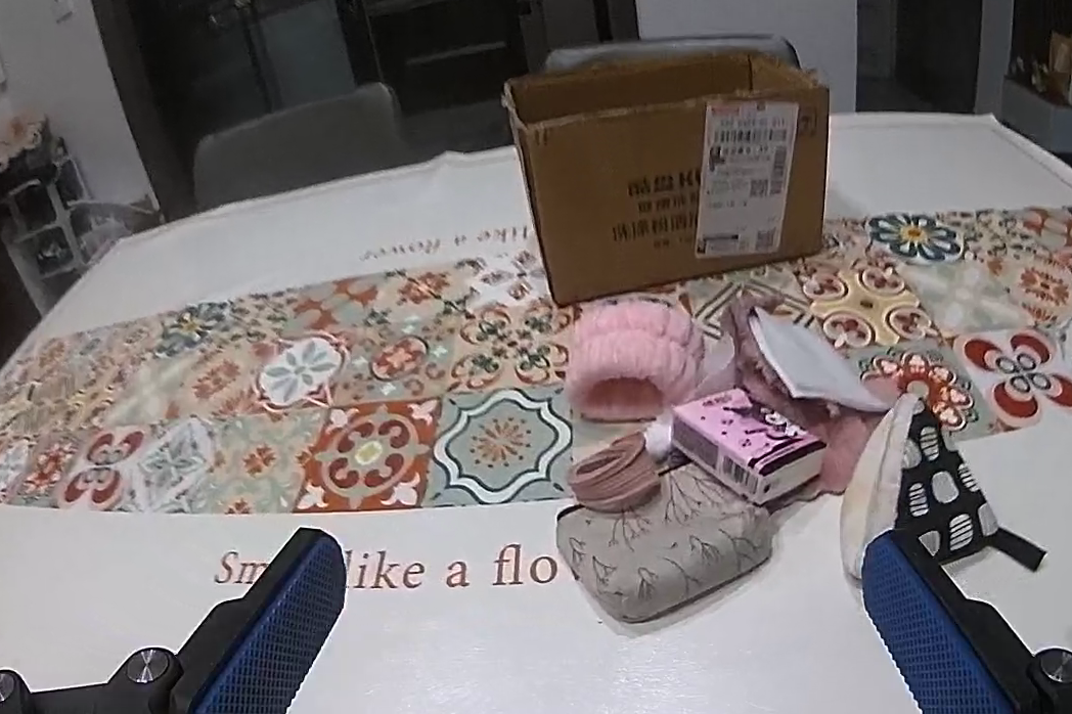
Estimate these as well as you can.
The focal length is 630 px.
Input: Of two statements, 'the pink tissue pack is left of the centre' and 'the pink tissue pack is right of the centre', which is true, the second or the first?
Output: the second
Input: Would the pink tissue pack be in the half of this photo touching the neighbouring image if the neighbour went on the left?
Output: no
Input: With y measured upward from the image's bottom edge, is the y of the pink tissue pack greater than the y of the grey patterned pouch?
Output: yes
